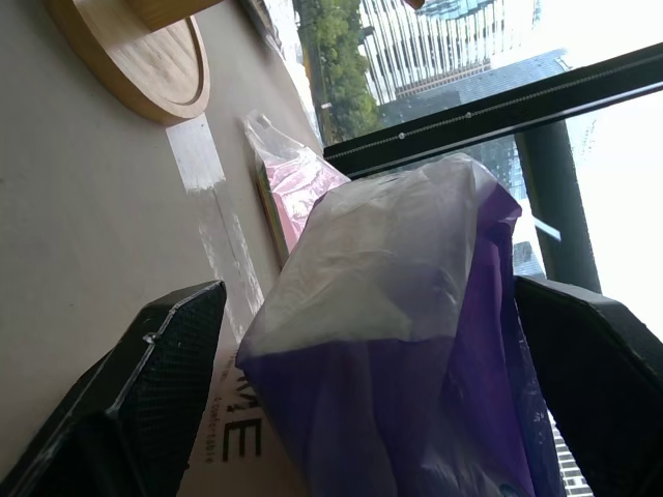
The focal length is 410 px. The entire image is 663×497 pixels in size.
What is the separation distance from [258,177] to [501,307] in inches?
8.11

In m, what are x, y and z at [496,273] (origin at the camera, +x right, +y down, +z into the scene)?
(0.040, 0.006, 0.095)

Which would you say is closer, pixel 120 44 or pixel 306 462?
pixel 306 462

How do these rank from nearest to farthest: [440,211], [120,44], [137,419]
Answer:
[137,419] < [440,211] < [120,44]

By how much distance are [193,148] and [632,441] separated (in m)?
0.188

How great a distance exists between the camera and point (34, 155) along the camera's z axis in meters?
0.103

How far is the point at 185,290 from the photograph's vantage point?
8.9 cm

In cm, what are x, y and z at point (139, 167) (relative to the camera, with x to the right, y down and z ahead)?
(-6.6, -2.9, 14.4)

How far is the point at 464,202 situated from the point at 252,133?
0.698ft

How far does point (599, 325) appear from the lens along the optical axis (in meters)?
0.069

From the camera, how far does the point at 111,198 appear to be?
4.89 inches

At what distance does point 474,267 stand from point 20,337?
0.099 meters

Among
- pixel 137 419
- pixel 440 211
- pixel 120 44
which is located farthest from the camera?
pixel 120 44

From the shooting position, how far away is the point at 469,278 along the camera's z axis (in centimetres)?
9.0

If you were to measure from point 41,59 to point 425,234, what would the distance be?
0.118 m

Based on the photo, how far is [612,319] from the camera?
6.9 cm

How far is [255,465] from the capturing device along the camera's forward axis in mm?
92

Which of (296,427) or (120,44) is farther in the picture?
(120,44)

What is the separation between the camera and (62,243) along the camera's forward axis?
0.102 meters

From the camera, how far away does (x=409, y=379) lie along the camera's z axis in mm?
70

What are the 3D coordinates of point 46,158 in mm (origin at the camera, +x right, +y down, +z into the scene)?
(-73, -23, 106)

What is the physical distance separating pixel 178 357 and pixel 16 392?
0.037m

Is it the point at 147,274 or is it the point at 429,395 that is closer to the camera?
the point at 429,395
